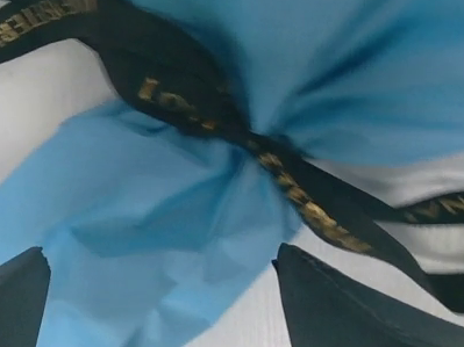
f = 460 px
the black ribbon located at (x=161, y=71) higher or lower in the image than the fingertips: higher
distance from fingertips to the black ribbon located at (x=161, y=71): 6.3 centimetres
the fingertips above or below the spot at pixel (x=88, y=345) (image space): above
